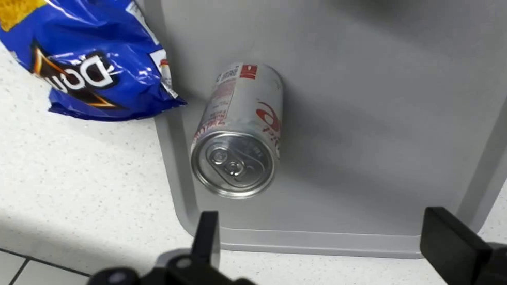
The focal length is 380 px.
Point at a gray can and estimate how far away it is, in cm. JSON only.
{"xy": [247, 113], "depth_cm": 23.0}
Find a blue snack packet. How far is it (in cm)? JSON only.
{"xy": [97, 67], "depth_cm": 26.0}
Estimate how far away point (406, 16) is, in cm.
26.8
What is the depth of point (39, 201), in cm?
42.6
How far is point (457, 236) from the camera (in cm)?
13.0
